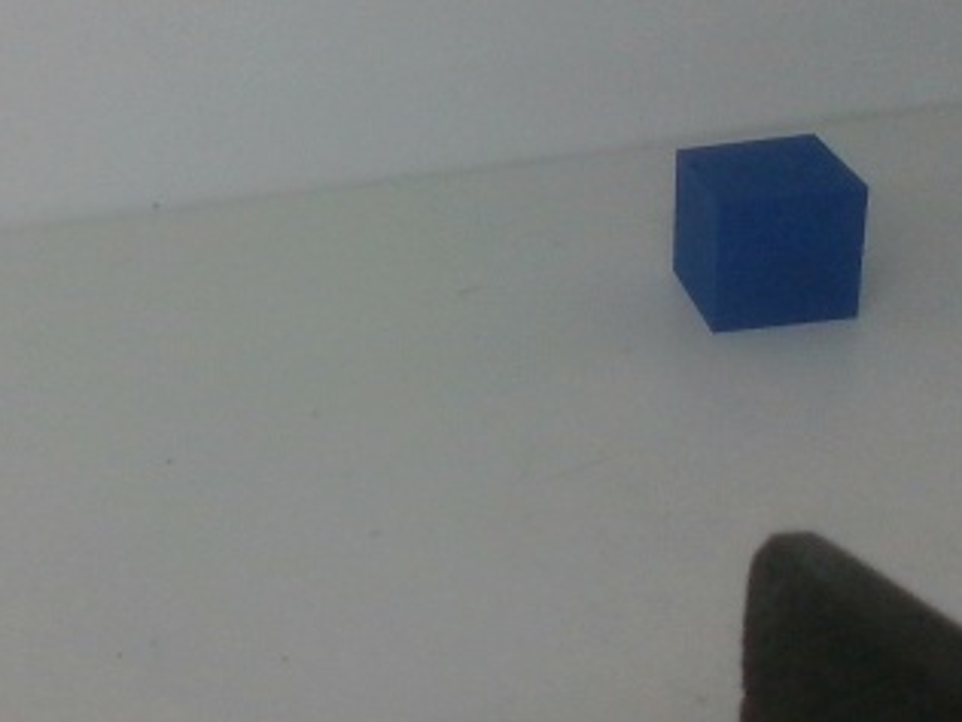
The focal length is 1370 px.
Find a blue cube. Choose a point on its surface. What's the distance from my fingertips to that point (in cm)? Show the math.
Where the fingertips would meet: at (350, 636), depth: about 11.9 cm
Blue cube: at (768, 239), depth: about 47.7 cm
Ahead = object depth - fingertip depth = 47.7 - 11.9 = 35.8 cm
Right of the fingertips: about 15.6 cm
Down from the fingertips: about -5.2 cm
Total distance = sqrt(ahead^2 + right^2 + down^2) = sqrt(35.8^2 + 15.6^2 + (-5.2)^2) = 39.4 cm
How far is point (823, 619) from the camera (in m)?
0.101
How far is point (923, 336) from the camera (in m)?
0.481
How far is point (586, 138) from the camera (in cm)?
65.5
